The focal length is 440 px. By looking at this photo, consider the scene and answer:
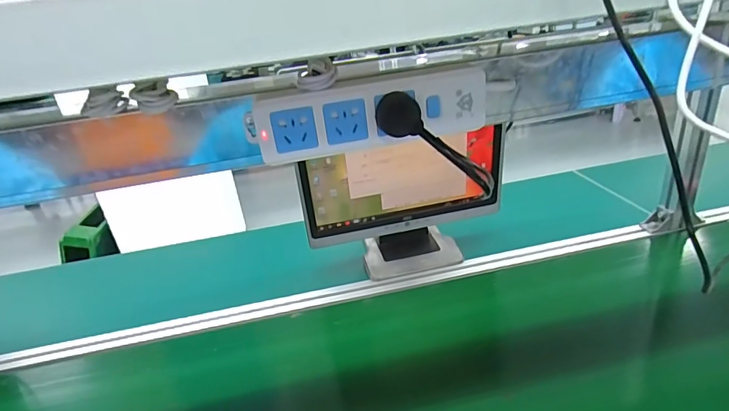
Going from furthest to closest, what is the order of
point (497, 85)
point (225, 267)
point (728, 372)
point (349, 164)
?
point (225, 267) → point (728, 372) → point (349, 164) → point (497, 85)

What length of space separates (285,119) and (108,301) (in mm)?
858

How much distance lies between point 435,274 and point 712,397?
0.636 metres

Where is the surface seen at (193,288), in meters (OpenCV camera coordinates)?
(-0.415, 0.200, 1.078)

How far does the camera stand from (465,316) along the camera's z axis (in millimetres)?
1043

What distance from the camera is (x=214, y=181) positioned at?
2295mm

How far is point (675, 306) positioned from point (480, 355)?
0.424 metres

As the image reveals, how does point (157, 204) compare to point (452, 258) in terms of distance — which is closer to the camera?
point (452, 258)

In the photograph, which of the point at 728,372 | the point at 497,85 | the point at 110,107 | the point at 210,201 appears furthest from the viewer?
the point at 210,201

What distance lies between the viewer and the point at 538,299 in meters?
1.004

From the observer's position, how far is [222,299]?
1.112 m

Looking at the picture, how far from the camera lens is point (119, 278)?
0.994 metres

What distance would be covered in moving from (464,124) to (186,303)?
92.0 cm

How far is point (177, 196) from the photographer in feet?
6.956

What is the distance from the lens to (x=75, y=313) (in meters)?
0.951

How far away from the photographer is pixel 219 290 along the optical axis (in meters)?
1.107

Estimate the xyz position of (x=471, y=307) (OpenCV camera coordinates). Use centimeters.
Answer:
(25.2, 23.9, 103.4)

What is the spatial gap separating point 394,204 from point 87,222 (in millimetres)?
1631

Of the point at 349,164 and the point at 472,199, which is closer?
the point at 349,164

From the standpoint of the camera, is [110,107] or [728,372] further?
[728,372]

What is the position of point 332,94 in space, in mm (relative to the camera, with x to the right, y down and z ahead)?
(-26, -89, 354)

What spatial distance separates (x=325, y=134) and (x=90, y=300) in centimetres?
86.7

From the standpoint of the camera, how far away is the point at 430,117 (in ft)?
1.228
